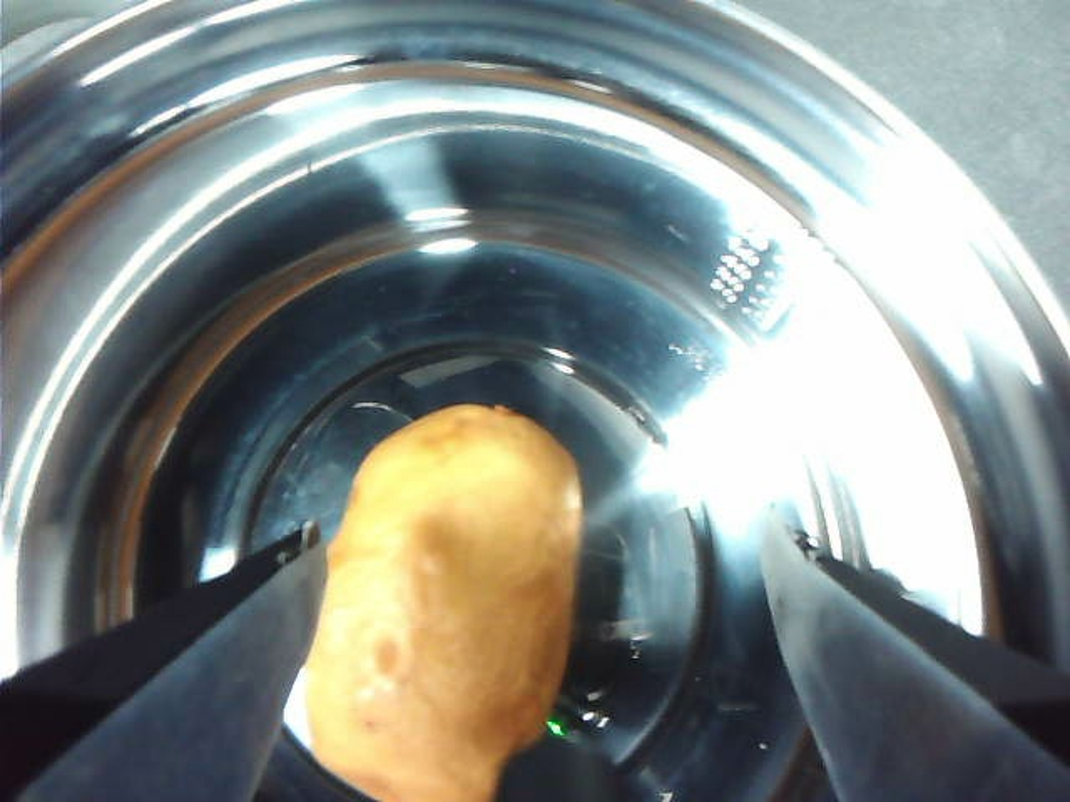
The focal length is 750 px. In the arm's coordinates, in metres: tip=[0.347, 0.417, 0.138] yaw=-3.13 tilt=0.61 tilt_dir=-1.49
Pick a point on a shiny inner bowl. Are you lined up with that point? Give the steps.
Shiny inner bowl: at (504, 201)
Spot straight below the gripper: (550, 547)
Gap right in the picture ≈ -0.014 m
Gap up in the picture ≈ 0.087 m
Picture right, in the arm's axes = (cos(yaw), sin(yaw)) = (cos(-3.13), sin(-3.13)) = (-1.000, -0.012)
Picture up, in the arm's axes = (-sin(yaw), cos(yaw)) = (0.012, -1.000)
Move = gap right · picture right + gap up · picture up = -0.014 · (-1.000, -0.012) + 0.087 · (0.012, -1.000) = (0.015, -0.087) m
Goal = tip + move = (0.347, 0.417) + (0.015, -0.087) = (0.362, 0.330) m
Length of the move = √(0.015² + (-0.087)²) = 0.088 m
Lined up (within 0.02 m)? 0.088 ≥ 0.02, so no
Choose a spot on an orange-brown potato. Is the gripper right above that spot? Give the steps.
Orange-brown potato: at (443, 604)
Spot straight below the gripper: (550, 547)
Gap right in the picture ≈ -0.020 m
Gap up in the picture ≈ -0.011 m
Picture right, in the arm's axes = (cos(yaw), sin(yaw)) = (cos(-3.13), sin(-3.13)) = (-1.000, -0.012)
Picture up, in the arm's axes = (-sin(yaw), cos(yaw)) = (0.012, -1.000)
Move = gap right · picture right + gap up · picture up = -0.020 · (-1.000, -0.012) + (-0.011) · (0.012, -1.000) = (0.020, 0.011) m
Goal = tip + move = (0.347, 0.417) + (0.020, 0.011) = (0.367, 0.428) m
Length of the move = √(0.020² + 0.011²) = 0.023 m
Lined up (within 0.02 m)? 0.023 ≥ 0.02, so no
